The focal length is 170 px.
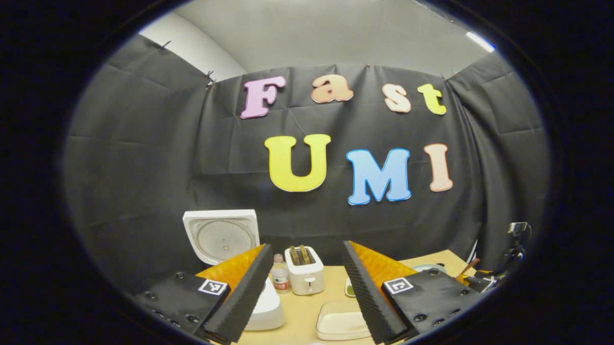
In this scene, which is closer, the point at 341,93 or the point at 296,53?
the point at 341,93

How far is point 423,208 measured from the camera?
2.585ft

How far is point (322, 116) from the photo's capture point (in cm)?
91.8

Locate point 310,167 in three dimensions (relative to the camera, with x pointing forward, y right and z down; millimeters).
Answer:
(909, 17, -31)

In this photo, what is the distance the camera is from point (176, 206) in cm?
75.6

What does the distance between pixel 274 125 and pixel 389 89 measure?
2.680 feet

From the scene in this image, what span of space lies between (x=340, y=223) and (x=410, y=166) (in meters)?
0.557

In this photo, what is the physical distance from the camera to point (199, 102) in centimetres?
97.3

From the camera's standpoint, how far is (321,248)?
0.868 m

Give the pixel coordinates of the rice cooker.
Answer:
(265, 307)

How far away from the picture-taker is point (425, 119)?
0.816 metres

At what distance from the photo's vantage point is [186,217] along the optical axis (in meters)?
0.427

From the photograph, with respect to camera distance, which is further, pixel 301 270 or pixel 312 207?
pixel 312 207

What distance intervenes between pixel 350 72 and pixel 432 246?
1496 millimetres

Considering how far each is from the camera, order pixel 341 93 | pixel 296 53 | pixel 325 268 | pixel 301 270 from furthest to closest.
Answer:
1. pixel 296 53
2. pixel 341 93
3. pixel 325 268
4. pixel 301 270

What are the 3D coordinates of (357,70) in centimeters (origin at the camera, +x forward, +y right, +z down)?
(91.2, 36.0, -82.7)

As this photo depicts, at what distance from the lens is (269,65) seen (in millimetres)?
2198

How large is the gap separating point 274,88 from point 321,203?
0.914 m
